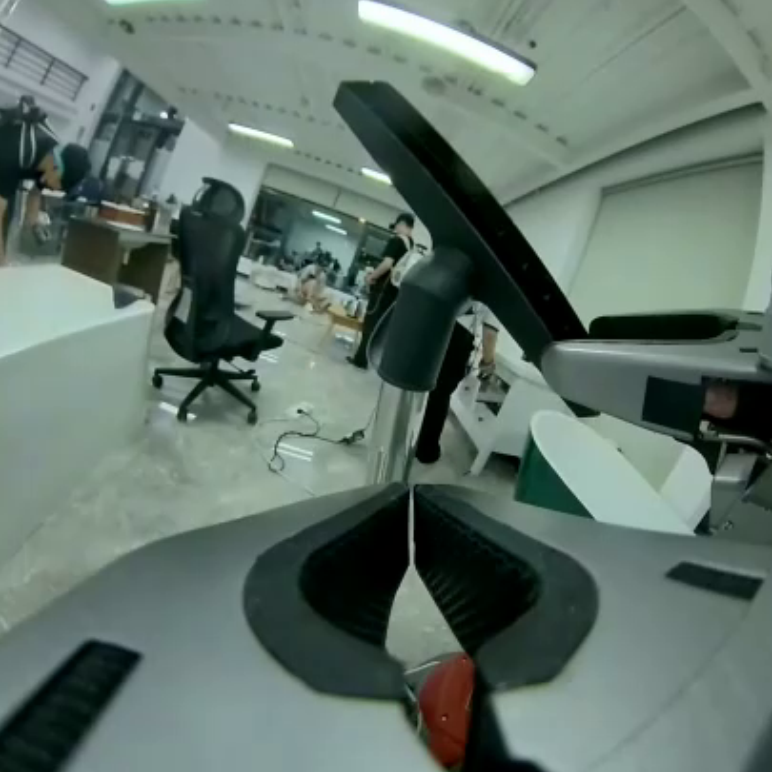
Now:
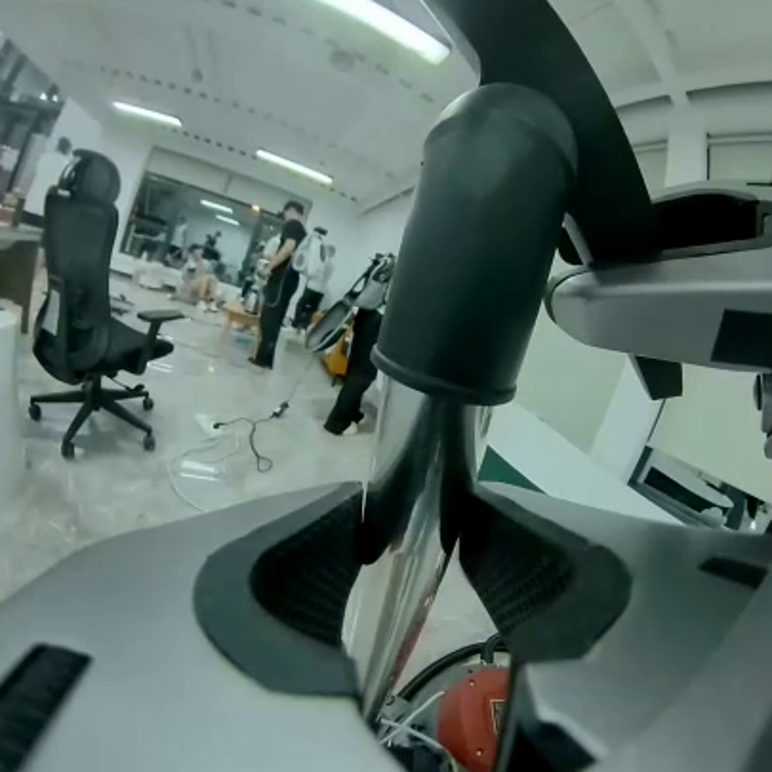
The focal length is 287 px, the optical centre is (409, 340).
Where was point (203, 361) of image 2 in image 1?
[306, 356]
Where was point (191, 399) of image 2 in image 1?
[292, 387]
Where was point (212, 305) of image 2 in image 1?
[318, 307]
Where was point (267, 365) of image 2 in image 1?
[362, 365]
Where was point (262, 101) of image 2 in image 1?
hidden
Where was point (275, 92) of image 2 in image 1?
hidden
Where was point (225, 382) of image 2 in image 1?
[323, 376]
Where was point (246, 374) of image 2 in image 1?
[343, 371]
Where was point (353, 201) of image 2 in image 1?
hidden
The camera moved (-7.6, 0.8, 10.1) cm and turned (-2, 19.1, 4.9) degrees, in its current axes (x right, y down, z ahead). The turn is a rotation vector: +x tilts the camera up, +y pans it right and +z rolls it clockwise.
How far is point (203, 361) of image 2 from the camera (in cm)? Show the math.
In image 1: (306, 356)
Lens distortion: too large to triangulate
Depth by eye ~ 215.2 cm
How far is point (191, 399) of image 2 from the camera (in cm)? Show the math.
In image 1: (292, 387)
Lens distortion: too large to triangulate
Depth by eye ~ 154.2 cm
